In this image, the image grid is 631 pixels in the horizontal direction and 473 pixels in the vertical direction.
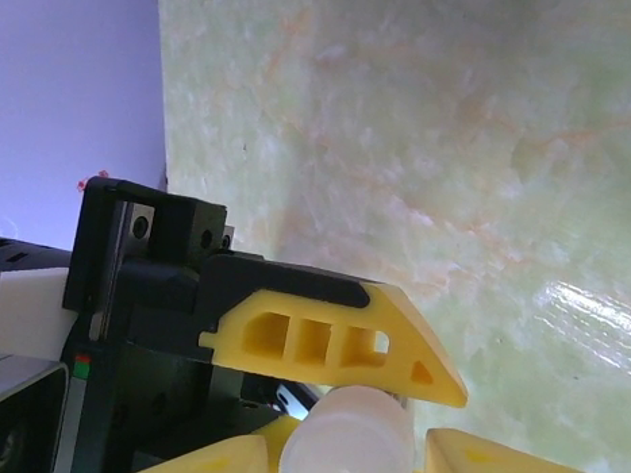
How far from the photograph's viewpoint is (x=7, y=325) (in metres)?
0.11

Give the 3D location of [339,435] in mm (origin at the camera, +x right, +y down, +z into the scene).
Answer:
(5, 38, 99)

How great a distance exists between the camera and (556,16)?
216mm

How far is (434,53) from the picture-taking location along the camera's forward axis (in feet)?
0.89

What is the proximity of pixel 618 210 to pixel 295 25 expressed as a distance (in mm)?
248

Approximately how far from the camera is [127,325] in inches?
5.02

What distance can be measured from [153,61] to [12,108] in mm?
170

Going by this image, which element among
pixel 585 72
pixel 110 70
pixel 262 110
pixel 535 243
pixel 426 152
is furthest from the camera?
pixel 110 70

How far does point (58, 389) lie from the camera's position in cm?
12.6

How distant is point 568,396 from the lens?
243 millimetres

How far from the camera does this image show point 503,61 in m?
0.24

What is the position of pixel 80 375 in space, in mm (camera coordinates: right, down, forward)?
(-57, 34, 129)

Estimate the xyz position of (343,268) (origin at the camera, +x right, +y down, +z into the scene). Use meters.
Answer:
(0.020, 0.023, 0.373)

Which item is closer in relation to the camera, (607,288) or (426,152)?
(607,288)

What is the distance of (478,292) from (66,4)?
55.7cm

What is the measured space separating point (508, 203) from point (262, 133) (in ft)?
0.76

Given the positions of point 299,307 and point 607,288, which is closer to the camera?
point 299,307

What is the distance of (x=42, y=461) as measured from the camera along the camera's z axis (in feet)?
0.42

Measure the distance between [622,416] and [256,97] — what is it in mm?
333

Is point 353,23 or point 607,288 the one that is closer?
point 607,288

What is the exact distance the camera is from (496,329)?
27.2cm

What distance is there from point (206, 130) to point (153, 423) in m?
0.41

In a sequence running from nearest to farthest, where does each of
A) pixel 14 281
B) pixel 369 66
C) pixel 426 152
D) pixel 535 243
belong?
pixel 14 281
pixel 535 243
pixel 426 152
pixel 369 66
